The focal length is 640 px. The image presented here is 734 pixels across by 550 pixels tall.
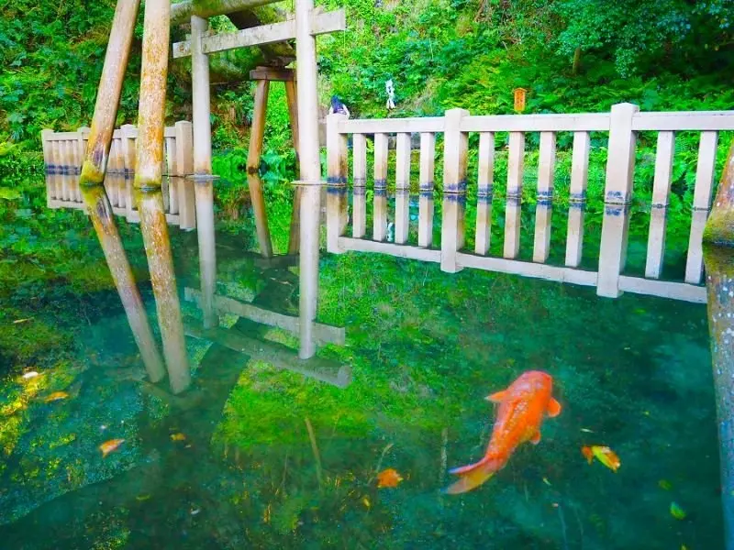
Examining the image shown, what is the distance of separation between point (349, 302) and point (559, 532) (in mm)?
2202

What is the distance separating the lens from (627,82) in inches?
471

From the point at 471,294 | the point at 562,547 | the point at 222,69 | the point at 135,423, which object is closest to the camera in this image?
the point at 562,547

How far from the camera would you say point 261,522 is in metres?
1.49

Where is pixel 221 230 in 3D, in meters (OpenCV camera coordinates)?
(-1.44, -0.44, 6.34)

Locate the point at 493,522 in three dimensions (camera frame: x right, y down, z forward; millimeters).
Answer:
(292, 574, 1484)

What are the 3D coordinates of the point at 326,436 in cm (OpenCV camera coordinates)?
(-12, 48, 191)

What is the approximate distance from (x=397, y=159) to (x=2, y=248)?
6.04 metres

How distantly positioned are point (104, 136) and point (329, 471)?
1027 cm

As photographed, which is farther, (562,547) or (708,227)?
(708,227)

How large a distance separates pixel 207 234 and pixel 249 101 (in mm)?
13291

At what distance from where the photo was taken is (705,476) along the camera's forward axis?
169 cm

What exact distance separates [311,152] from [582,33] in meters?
5.26

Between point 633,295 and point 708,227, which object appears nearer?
point 633,295

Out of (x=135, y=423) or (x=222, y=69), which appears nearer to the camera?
(x=135, y=423)

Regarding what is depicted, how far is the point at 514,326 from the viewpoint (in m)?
3.06

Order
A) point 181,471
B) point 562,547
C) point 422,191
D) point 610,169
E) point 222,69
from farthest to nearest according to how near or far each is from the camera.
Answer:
point 222,69 → point 422,191 → point 610,169 → point 181,471 → point 562,547

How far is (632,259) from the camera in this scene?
4695 millimetres

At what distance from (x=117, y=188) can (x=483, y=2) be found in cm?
1133

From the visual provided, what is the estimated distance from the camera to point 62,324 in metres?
3.06

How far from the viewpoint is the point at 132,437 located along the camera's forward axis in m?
1.92

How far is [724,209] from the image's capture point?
4.77 m

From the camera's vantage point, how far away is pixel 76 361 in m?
2.58
